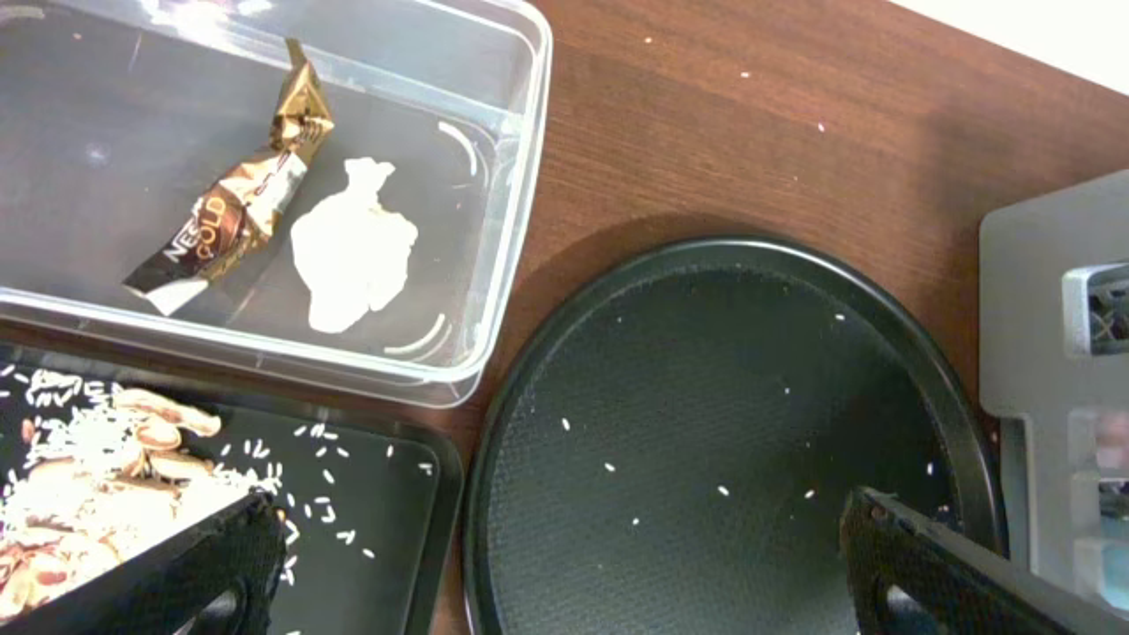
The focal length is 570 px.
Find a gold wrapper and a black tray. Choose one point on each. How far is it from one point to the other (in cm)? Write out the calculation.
Gold wrapper: pixel (237, 210), depth ≈ 29.3 cm
Black tray: pixel (358, 593), depth ≈ 29.9 cm
Difference in the image plane ≈ 20.9 cm
Depth difference = 29.9 - 29.3 = 0.6 cm
Straight-line distance = sqrt(difference in the image plane^2 + depth difference^2) = sqrt(20.9^2 + 0.6^2) = 20.9 cm
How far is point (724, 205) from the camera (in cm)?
40.8
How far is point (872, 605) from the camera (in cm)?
8.7
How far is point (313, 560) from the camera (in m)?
0.296
